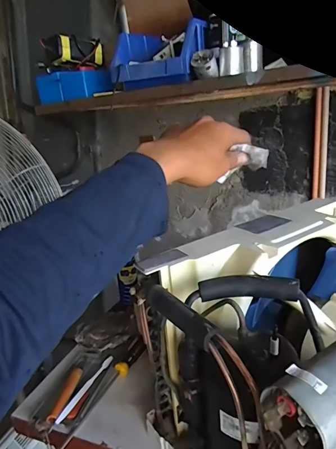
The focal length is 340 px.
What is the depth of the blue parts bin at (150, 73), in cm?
80.3
